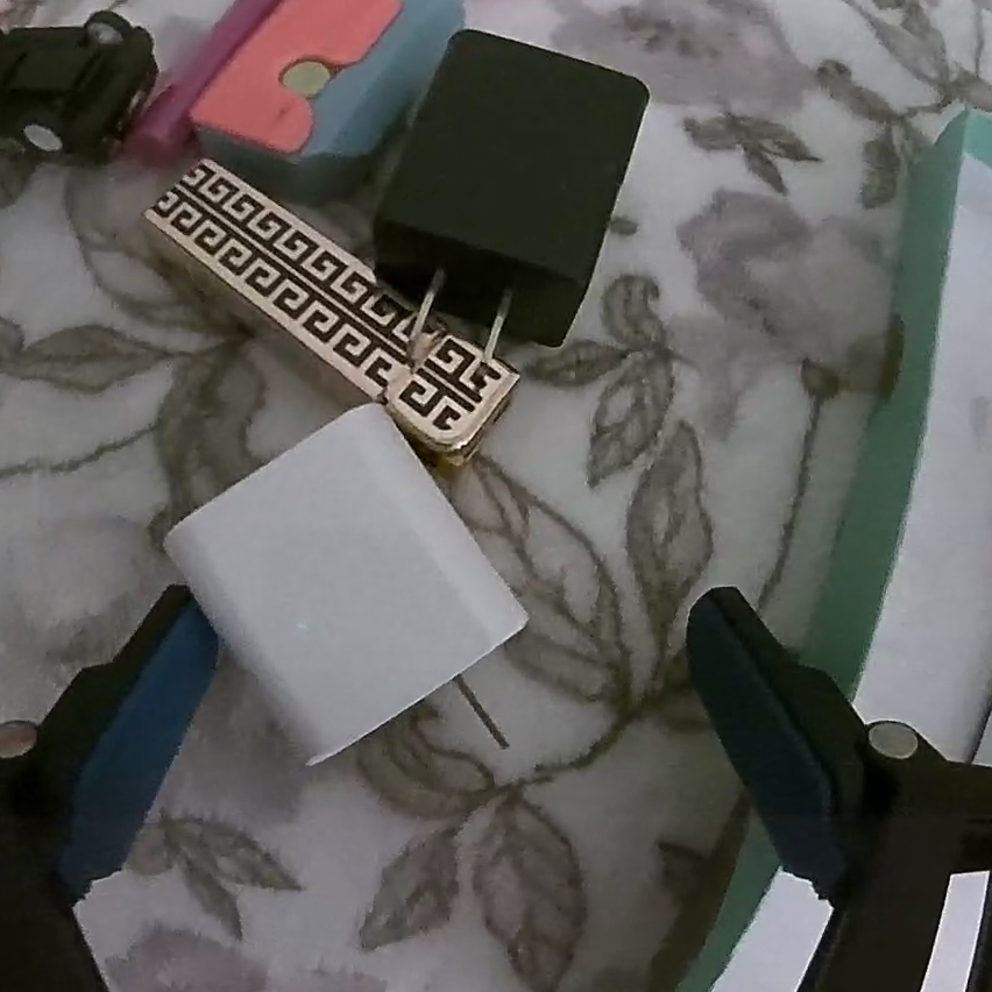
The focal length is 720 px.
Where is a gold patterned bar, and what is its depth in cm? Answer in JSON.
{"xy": [320, 300], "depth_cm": 12.8}
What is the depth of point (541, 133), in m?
0.125
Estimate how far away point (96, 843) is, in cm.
6.1
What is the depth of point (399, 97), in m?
0.147
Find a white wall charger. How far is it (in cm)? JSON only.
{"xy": [344, 603], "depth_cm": 10.0}
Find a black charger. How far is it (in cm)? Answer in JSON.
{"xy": [507, 184], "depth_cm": 12.1}
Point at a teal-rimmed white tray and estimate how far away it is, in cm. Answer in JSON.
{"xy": [902, 394], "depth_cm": 12.0}
